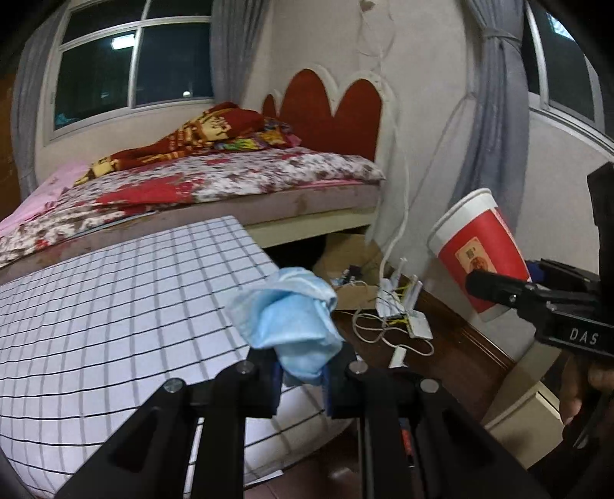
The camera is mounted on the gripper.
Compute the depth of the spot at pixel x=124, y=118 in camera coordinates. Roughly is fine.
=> I'd say 123 centimetres.
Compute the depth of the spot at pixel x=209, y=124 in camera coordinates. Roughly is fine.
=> I'd say 124 centimetres.
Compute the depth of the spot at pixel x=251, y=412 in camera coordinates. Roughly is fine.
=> I'd say 7 centimetres.
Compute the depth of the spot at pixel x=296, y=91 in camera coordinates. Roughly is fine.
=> I'd say 128 centimetres.
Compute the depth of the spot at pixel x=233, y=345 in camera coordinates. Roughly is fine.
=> I'd say 27 centimetres.
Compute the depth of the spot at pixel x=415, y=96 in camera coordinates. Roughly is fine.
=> I'd say 72 centimetres.
